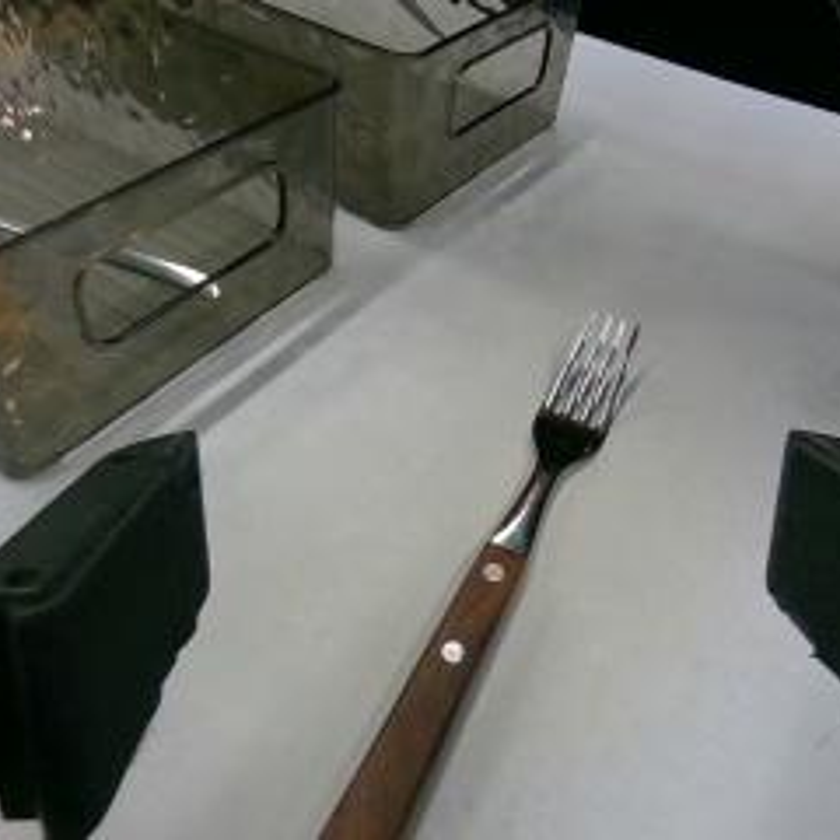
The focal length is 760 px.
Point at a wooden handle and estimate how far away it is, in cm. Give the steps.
Position in the image: (383, 796)
Opposite edges: (403, 686), (455, 715)
Size in the image = √((455 - 403)² + (715 - 686)²) = 60 px
Actual size ≈ 1.4 cm
Depth = focal length × actual size / size in the image = 760 × 1.4 / 60 = 17.7 cm
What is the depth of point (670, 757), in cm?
18.9
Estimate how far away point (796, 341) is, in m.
0.308
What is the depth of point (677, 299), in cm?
31.9
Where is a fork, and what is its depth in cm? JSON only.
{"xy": [495, 586], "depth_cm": 20.7}
